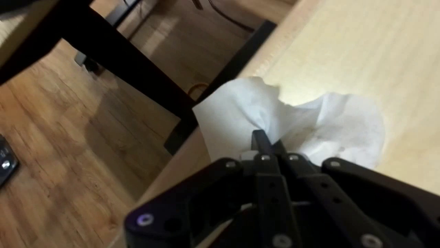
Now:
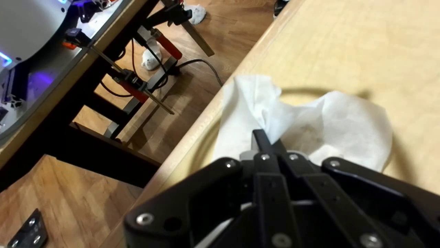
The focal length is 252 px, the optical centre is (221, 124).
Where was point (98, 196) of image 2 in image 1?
[76, 121]
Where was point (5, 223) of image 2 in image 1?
out of view
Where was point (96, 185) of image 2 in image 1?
[71, 110]
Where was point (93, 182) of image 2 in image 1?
[67, 107]
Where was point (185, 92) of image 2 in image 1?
[170, 13]
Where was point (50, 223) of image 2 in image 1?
[19, 148]
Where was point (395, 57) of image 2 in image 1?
out of view
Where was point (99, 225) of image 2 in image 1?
[80, 149]
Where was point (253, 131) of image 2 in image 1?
moved
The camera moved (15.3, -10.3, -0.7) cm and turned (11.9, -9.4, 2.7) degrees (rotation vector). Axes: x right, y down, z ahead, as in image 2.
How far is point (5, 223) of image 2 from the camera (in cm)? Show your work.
In image 1: out of view, so can't triangulate
Depth by eye ≈ 174.7 cm
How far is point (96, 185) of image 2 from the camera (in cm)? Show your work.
In image 1: (71, 110)
Lens distortion: small
Corrected for the turn = (71, 110) rotated by (-11.9, 9.4, -2.7) degrees = (122, 168)
Parallax in x = 122 − 96 = 26 px
Pixels from centre = 122 − 221 = -99 px
Depth = (focal length × move right − pixels from centre × move ahead) ÷ parallax = (252 × 15.3 − (-99) × (-0.7)) ÷ 26 = (3855.6 − 69.3) ÷ 26 = 3786.3 ÷ 26 = 145.6 cm
